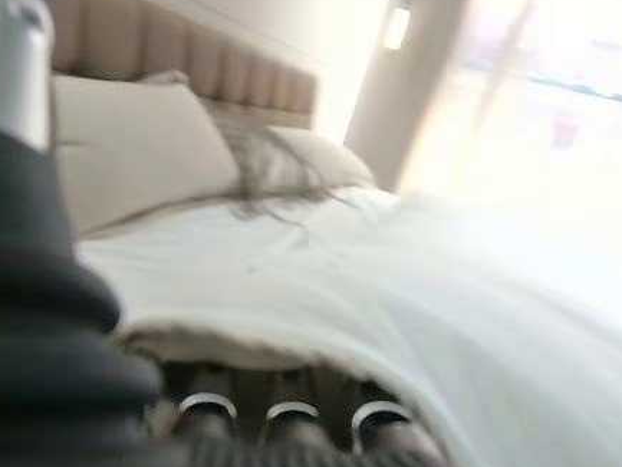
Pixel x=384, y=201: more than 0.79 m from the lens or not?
Yes.
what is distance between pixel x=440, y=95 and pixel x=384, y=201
roughly 1.76 m
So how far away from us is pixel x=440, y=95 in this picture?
Its depth is about 3.10 m.
